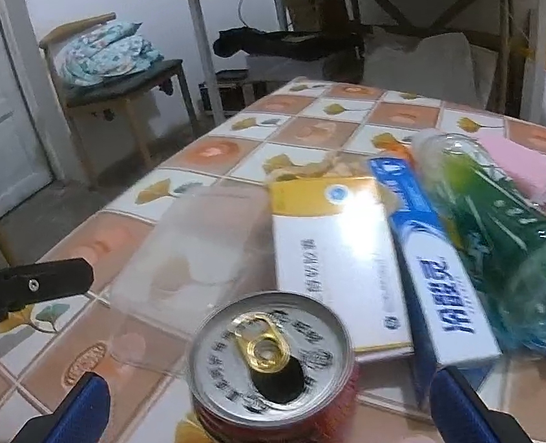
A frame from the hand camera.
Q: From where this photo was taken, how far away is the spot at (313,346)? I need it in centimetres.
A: It's about 13.4 cm away.
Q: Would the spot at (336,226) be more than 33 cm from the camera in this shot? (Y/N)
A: N
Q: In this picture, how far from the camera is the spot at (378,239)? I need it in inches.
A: About 9.1 in from the camera.
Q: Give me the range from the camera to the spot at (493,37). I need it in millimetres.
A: I'd estimate 1409 mm.
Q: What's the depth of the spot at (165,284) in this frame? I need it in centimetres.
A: That's 29.9 cm.
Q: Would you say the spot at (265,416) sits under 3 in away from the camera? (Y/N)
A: N
